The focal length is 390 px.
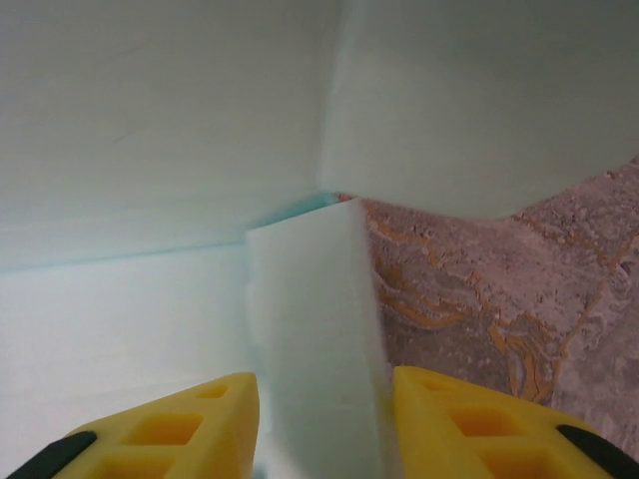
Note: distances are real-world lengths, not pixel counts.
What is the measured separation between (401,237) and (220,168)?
0.234 feet

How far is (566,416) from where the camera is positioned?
66mm

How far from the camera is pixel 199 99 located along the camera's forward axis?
14.7cm

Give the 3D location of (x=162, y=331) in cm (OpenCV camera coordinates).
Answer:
(-5.8, 3.4, 14.2)

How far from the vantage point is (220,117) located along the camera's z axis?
0.15 meters

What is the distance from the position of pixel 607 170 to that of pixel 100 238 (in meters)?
0.19

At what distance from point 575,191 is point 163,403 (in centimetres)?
14.6

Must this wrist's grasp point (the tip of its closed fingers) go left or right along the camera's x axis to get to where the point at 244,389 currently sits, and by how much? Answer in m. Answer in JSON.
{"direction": "left", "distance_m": 0.017}

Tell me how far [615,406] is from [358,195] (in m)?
0.11

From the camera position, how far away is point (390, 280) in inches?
5.46

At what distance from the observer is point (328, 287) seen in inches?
4.29

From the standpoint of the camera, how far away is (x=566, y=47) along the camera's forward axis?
0.481 ft

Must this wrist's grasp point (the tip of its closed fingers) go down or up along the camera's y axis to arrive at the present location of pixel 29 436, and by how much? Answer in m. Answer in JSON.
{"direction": "down", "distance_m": 0.036}

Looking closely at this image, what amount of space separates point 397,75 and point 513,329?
0.10m

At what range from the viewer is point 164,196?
14.5 cm

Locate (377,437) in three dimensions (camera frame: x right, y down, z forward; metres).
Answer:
(0.014, 0.048, 0.094)

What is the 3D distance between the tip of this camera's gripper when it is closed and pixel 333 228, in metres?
0.04

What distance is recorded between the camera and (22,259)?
151 millimetres

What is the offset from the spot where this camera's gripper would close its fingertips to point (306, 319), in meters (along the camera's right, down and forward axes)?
(-0.005, -0.013, 0.015)

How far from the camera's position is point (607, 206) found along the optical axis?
13.7 cm

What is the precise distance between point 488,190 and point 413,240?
0.03 metres

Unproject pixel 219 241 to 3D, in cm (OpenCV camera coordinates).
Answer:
(-3.8, 0.1, 14.5)
